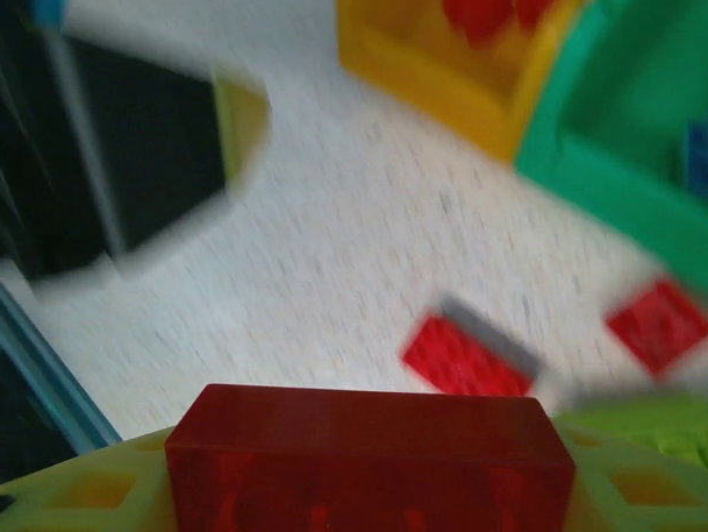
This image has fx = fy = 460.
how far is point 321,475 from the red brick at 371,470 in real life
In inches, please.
0.3 inches
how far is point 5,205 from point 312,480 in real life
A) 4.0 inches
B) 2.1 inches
A)
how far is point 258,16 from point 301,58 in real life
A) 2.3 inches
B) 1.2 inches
A)
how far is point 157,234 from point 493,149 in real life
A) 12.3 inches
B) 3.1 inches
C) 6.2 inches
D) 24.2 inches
C)
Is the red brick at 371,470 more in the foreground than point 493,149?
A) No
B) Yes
B)
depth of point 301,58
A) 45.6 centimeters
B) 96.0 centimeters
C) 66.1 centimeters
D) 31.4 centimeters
D)
